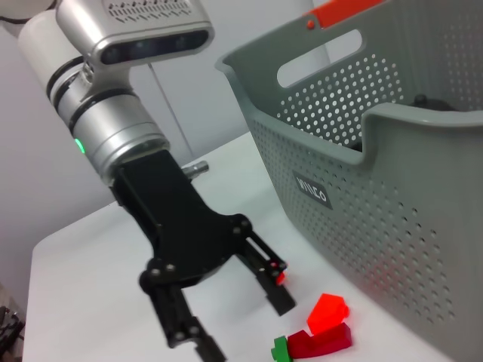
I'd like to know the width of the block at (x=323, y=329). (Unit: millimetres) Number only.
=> 33
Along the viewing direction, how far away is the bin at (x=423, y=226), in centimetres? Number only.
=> 22.7
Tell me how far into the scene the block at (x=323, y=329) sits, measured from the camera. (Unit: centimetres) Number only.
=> 34.3
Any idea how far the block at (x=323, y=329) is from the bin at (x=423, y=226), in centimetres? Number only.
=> 14.9
